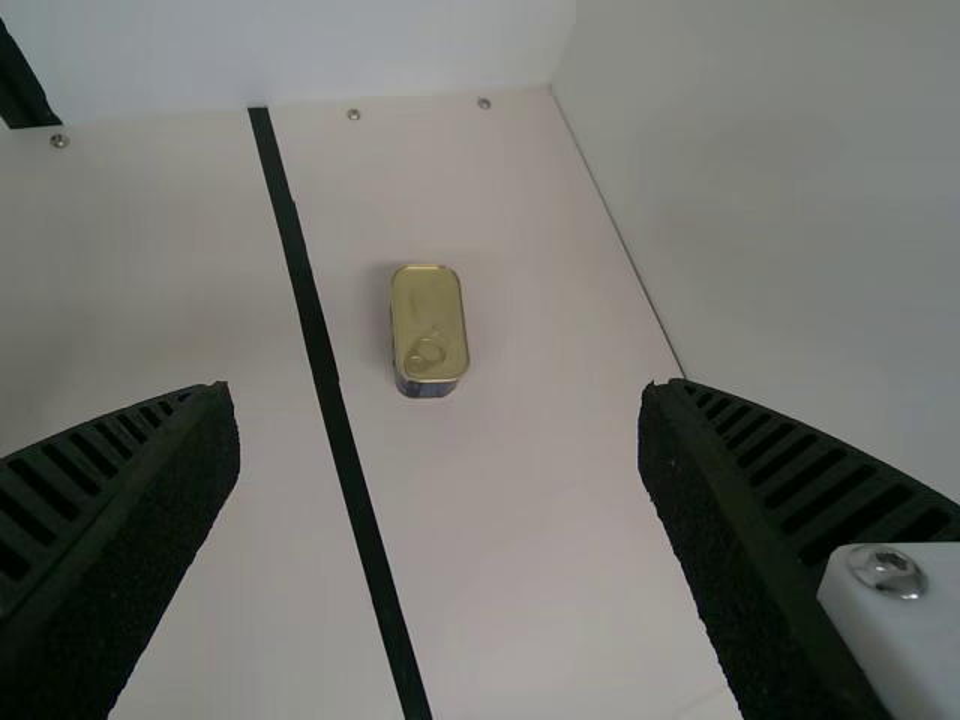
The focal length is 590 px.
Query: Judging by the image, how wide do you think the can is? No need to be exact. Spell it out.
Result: five centimetres
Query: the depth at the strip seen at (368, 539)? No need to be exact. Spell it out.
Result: forty-three centimetres
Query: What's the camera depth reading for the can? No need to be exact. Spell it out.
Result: forty-five centimetres
